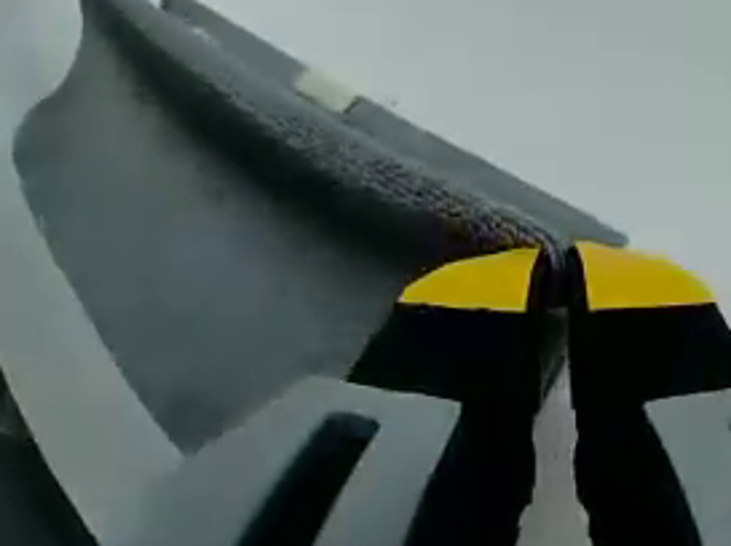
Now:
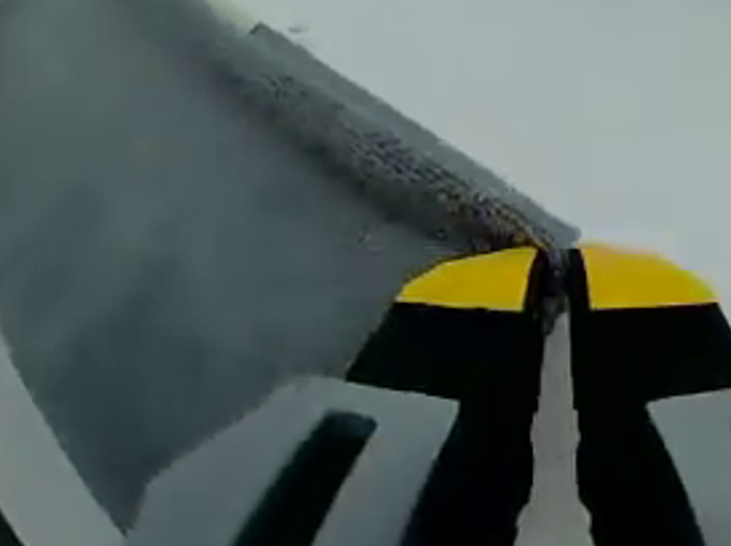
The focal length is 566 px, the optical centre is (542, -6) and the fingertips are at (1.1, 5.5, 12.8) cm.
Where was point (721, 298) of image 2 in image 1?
[718, 298]
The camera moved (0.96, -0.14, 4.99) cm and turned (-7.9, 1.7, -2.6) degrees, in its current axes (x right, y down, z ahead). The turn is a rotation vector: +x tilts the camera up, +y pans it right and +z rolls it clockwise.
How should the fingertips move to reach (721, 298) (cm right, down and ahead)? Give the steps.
In image 1: (718, 298)
Lens distortion: too large to triangulate
Estimated depth ≈ 13.3 cm
Right of the camera ≈ 4.9 cm
Down from the camera ≈ 8.3 cm
Offset = (right, down, depth) − fingertips = (4.9, 8.3, 13.3) − (1.1, 5.5, 12.8) = (3.8, 2.8, 0.5) cm
Between the fingers? no
